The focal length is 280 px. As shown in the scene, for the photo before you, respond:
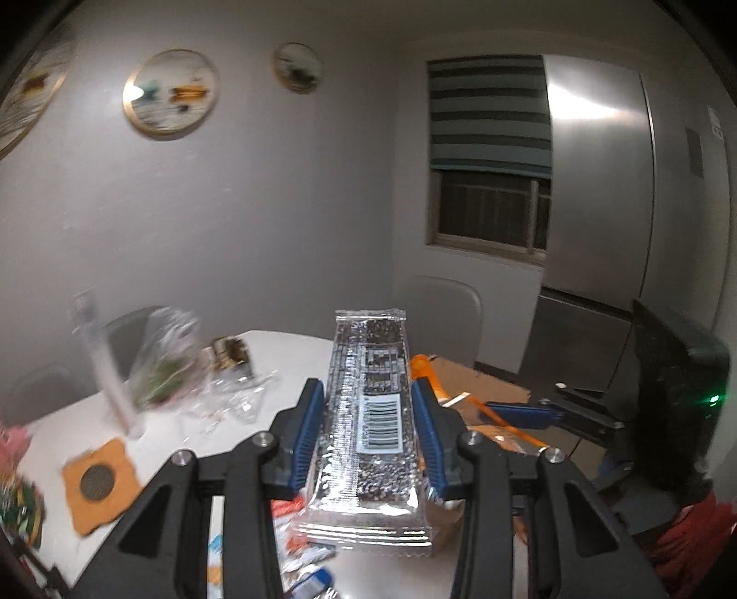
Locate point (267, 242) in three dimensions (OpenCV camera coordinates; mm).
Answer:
(-445, -312, 1190)

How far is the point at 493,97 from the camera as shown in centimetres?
128.5

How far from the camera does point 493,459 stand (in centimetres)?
6.6

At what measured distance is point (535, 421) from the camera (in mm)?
165

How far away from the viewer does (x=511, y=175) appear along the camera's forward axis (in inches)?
58.89

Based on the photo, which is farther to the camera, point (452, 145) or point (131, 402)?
point (452, 145)

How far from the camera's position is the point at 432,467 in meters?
0.07

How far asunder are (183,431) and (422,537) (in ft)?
1.67

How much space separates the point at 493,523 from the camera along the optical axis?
0.152 ft

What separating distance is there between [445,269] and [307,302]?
95.7cm

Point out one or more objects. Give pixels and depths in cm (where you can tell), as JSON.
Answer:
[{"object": "tabletop", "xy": [285, 355], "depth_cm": 67.9}, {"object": "clear-wrapped dark seed bar", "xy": [371, 424]}]

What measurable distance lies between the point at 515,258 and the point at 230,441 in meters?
1.75

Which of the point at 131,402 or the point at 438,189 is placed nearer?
the point at 131,402

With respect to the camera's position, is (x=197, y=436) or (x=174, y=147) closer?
(x=197, y=436)

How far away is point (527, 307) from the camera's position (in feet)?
5.24

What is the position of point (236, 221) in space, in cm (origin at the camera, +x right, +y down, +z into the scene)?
(-53.5, -36.9, 103.7)

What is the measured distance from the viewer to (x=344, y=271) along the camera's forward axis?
166.8 cm

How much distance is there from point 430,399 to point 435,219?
1.94m
